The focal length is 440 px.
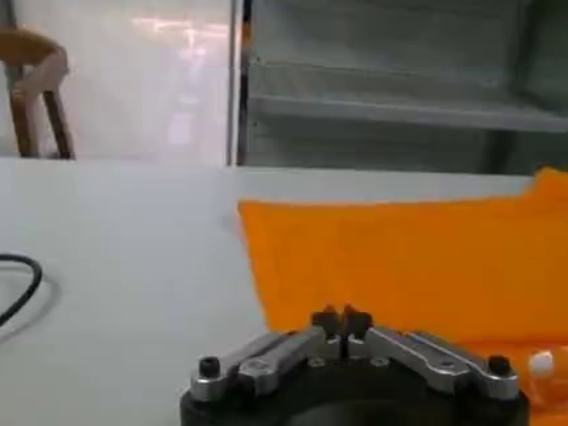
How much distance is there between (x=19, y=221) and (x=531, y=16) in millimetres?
1508

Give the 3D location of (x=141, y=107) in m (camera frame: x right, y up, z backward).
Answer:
(-0.492, 0.365, -1.548)

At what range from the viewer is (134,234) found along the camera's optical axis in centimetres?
34.6

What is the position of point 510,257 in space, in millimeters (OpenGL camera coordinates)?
(194, -38, -361)

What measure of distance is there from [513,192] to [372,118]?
60.3 cm

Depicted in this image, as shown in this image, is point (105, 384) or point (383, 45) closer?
point (105, 384)

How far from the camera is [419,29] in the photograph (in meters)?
1.31

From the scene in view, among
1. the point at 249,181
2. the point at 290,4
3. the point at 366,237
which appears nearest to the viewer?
the point at 366,237

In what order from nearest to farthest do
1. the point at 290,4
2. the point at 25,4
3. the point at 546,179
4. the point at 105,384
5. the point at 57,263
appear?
the point at 105,384 < the point at 57,263 < the point at 546,179 < the point at 290,4 < the point at 25,4

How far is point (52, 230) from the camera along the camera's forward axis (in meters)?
0.34

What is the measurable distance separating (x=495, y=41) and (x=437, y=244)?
1277mm

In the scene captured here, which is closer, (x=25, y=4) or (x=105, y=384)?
(x=105, y=384)

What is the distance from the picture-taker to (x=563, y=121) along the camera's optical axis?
1133 millimetres

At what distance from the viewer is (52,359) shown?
235 mm

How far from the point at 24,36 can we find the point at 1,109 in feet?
1.19

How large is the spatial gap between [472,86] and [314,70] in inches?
20.51

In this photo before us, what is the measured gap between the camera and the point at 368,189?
460 millimetres

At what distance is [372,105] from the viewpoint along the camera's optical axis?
1052 millimetres

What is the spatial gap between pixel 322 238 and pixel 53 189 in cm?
24.2

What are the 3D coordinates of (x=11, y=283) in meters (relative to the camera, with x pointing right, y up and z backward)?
(-0.170, -0.044, -0.284)

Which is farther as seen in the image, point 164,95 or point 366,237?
point 164,95

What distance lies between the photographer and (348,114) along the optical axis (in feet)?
3.42

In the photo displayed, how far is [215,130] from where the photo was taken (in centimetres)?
158.5
